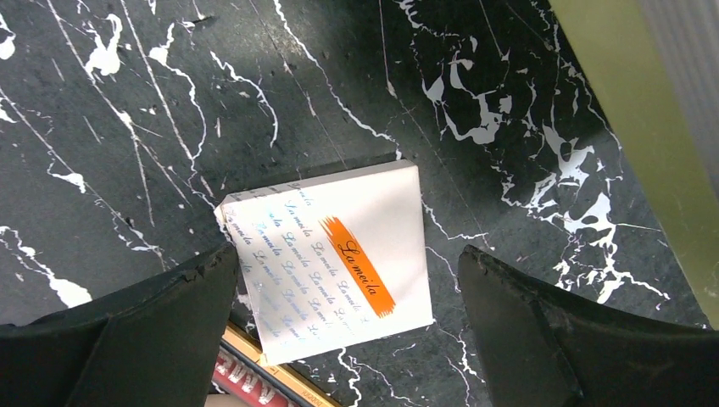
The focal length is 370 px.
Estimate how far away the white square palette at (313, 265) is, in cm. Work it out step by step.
Actual size ≈ 7.6 cm
Endpoints: (245, 281), (424, 240)
Size in the image = √((424 − 245)² + (281 − 240)²) = 184 px
Distance = focal length × actual size ÷ size in the image = 370 × 7.6 ÷ 184 = 15.3 cm
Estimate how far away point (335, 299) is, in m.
0.157
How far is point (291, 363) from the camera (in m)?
0.182
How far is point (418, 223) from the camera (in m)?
0.154
